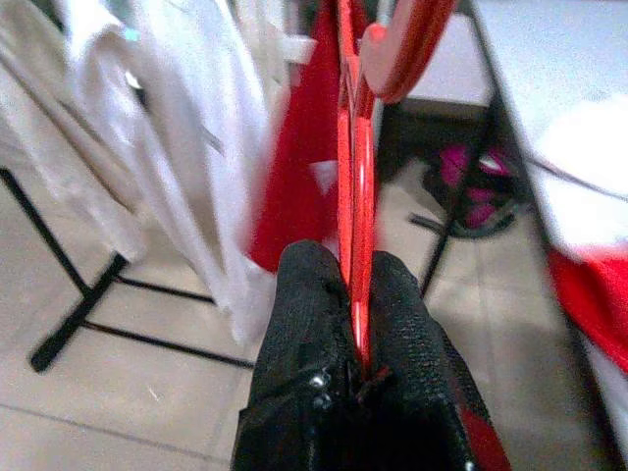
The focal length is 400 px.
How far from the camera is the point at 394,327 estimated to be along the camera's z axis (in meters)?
0.065

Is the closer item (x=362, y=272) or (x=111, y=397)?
(x=362, y=272)

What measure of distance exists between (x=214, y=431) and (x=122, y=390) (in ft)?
0.776

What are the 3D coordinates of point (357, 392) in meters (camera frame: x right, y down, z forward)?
(0.007, 0.024, 0.059)

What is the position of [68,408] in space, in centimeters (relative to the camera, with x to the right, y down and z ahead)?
(-52.3, 39.0, 85.7)

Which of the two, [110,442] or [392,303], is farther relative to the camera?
[110,442]

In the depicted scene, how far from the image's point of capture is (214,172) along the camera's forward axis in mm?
488

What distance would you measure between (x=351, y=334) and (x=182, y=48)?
43.7 centimetres

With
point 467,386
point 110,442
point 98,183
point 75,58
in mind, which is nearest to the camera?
point 467,386

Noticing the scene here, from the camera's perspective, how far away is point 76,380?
89.9 centimetres

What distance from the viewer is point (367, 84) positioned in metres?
0.065

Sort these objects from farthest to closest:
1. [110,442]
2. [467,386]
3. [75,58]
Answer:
[110,442] > [75,58] > [467,386]

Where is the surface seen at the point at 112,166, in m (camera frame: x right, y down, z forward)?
(-0.278, -0.088, 0.558)

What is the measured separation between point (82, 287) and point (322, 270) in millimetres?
1107

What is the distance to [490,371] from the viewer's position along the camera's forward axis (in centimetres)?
90.6

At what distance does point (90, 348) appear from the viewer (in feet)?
3.125

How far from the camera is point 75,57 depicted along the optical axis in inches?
14.33

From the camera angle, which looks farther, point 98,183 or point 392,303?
point 98,183

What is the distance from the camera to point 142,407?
852 mm

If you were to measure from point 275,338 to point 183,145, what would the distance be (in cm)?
45.8

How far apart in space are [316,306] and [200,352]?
0.943 metres

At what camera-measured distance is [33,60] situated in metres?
0.474

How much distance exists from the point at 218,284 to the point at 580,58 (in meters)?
0.543
